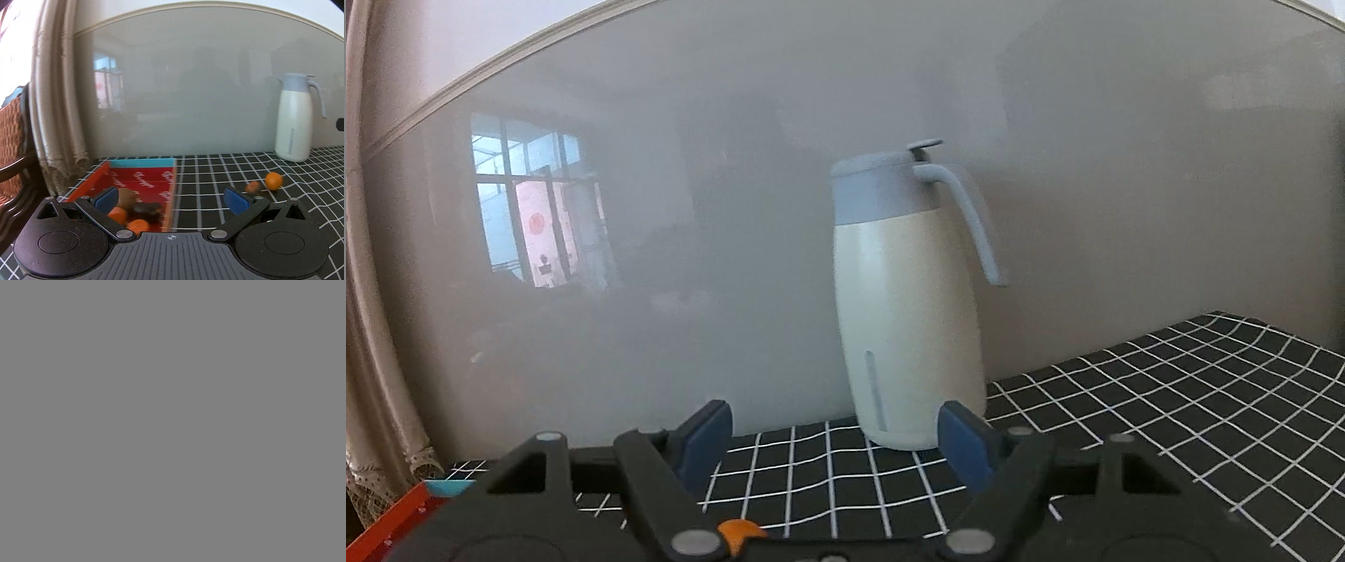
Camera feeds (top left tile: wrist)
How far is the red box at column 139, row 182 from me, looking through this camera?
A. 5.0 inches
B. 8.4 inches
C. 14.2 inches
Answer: C
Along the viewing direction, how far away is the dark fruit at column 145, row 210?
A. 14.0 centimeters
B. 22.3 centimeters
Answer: B
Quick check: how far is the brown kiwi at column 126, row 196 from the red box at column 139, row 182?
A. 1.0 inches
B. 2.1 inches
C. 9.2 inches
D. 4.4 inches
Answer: D
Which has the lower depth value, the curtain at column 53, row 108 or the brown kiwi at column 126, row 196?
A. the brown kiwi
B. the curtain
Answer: A
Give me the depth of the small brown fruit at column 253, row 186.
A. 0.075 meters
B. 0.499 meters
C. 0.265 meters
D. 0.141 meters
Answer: C
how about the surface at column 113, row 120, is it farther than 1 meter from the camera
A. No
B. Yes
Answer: A
